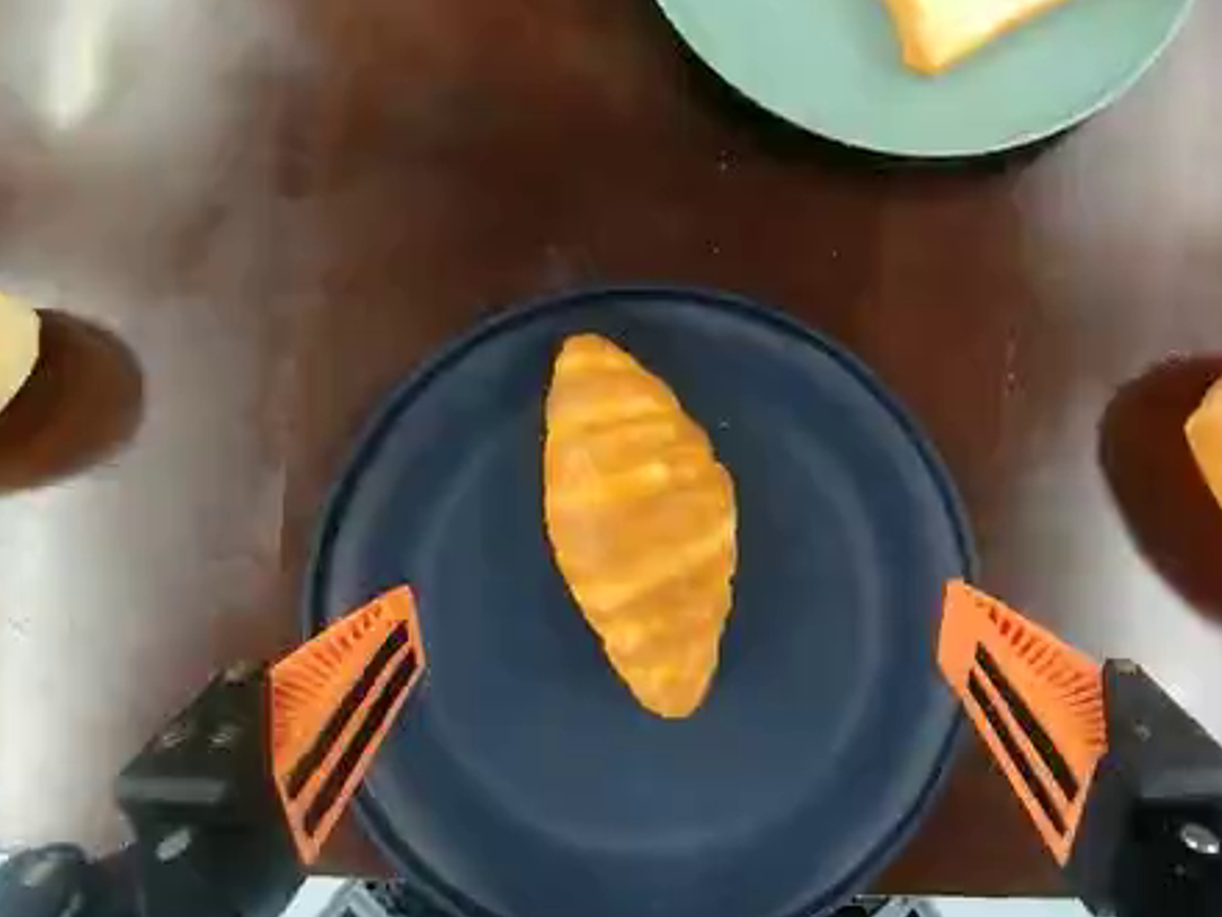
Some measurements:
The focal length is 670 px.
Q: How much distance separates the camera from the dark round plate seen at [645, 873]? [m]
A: ~0.261 m
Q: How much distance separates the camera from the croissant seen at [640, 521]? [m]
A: ~0.227 m
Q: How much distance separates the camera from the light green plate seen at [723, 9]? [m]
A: ~0.276 m
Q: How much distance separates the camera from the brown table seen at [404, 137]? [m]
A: ~0.279 m
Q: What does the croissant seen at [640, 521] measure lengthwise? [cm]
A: ~12.6 cm
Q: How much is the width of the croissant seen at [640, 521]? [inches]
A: ~2.7 in
